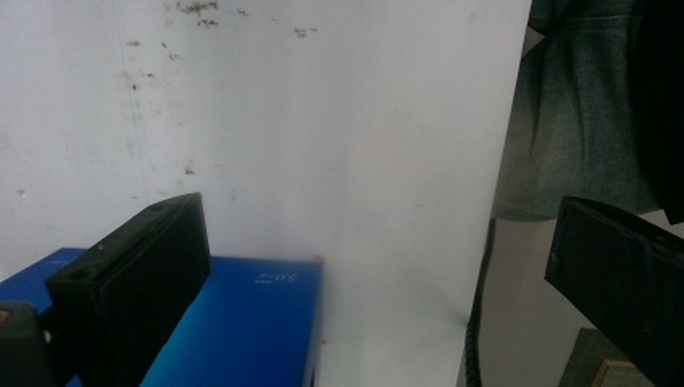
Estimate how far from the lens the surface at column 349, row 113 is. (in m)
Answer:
Approx. 0.275 m.
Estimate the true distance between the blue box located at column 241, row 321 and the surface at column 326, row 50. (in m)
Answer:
Approx. 0.205 m.
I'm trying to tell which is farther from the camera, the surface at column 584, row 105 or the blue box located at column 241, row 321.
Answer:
The surface at column 584, row 105.
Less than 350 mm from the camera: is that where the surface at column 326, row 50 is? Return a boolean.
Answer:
True
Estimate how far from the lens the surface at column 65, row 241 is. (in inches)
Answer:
Approx. 12.6 in.
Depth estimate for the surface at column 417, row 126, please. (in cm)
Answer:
Approx. 27.8 cm.
